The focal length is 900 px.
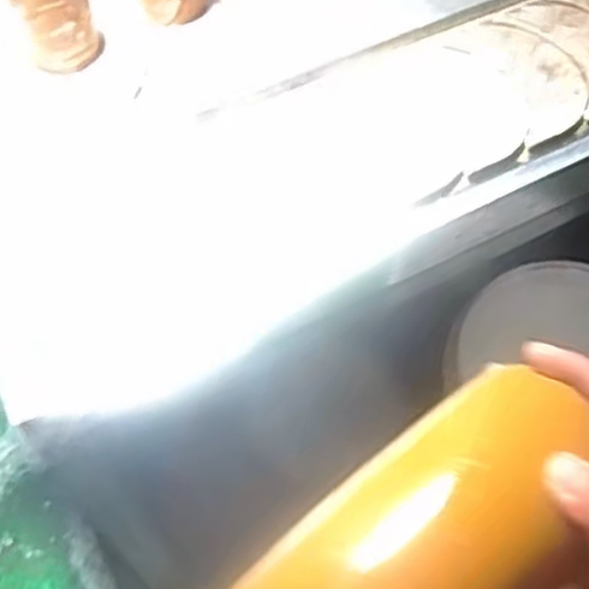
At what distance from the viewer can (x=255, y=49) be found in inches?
39.03

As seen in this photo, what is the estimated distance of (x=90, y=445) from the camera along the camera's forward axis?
4.902 feet

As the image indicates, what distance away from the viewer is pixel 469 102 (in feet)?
3.072

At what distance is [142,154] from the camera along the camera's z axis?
93.6 centimetres

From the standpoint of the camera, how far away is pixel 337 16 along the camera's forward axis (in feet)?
3.314

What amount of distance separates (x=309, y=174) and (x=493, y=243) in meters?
0.203

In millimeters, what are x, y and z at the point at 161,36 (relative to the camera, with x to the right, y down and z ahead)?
(-145, -286, 1000)

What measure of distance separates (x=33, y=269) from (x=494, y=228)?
0.453 meters

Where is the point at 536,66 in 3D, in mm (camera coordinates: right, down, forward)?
(267, -251, 961)

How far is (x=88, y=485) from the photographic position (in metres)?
1.470

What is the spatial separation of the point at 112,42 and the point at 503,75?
428mm

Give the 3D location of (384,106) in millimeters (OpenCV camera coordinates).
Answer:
(96, -200, 942)

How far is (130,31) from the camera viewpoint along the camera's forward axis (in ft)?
3.294

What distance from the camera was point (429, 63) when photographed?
3.170ft

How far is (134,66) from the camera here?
97.8 cm
